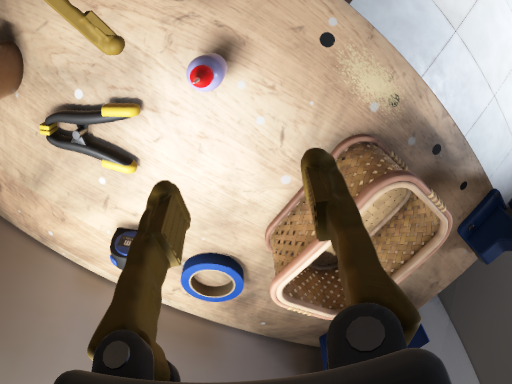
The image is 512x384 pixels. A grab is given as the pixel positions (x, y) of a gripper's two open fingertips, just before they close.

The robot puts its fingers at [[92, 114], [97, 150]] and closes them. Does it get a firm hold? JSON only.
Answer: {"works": false, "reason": "too_narrow"}

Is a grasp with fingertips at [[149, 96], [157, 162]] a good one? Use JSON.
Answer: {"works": false, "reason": "misses"}

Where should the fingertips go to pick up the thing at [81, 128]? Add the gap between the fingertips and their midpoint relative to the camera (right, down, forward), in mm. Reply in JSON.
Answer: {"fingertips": [[88, 100], [99, 162]], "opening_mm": 89, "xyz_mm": [-218, -80, 302]}

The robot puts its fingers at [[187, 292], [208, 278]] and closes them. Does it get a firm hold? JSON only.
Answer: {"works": true}

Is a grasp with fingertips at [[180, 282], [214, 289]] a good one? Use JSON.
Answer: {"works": false, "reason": "finger_hits_object"}

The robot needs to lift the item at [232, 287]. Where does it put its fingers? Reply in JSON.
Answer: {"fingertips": [[176, 271], [199, 274]]}

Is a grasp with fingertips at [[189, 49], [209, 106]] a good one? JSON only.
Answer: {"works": true}

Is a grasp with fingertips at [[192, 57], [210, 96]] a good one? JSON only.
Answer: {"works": true}

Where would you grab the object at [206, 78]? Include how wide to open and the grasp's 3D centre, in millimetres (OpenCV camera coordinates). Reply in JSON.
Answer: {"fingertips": [[188, 62], [213, 91]], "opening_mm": 34, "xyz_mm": [-47, -98, 208]}

